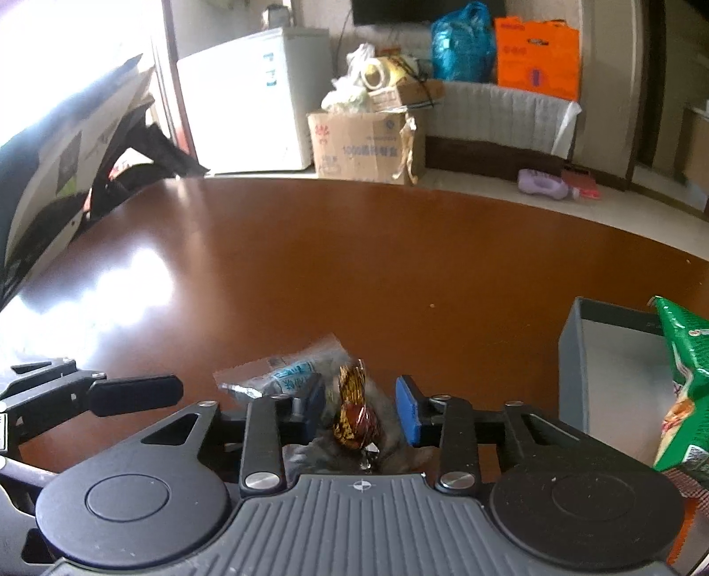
Depth of the point at (198, 145) from the viewer in feet? Reply in plain English. Answer: Somewhere near 6.2 ft.
Taking 2 ft as the threshold, is the point at (105, 305) beyond it from the camera? Return a boolean. Answer: false
Need depth of the point at (126, 128) from the camera. (in feet) Reply in plain English. Answer: Roughly 2.5 ft from the viewpoint.
Along the viewing direction, how far away is the point at (318, 100) in feet? Reply in plain English. Answer: Maybe 5.6 ft.
